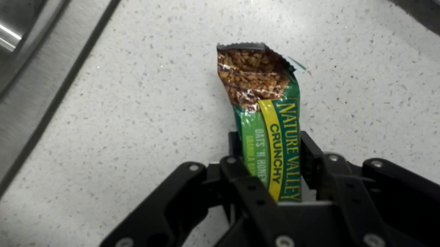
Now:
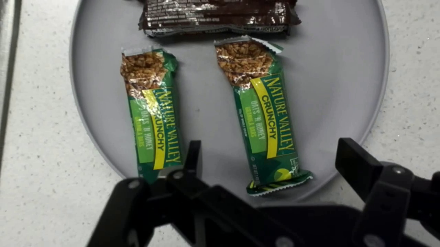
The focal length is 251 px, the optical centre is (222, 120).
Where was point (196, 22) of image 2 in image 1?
out of view
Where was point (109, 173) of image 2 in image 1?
out of view
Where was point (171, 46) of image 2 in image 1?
out of view
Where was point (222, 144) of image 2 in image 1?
out of view
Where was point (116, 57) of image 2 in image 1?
out of view
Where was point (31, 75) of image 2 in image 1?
out of view
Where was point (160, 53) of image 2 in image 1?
out of view
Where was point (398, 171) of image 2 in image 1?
on the gripper
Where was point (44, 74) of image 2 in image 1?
out of view
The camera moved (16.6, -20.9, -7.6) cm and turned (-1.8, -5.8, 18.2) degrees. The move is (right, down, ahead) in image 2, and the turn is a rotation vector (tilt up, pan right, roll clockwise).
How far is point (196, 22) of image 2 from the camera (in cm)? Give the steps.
In image 1: out of view, so can't triangulate
Depth by eye ~ 19.1 cm
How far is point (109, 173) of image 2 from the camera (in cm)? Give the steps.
In image 1: out of view, so can't triangulate
Depth by eye ~ 24.6 cm
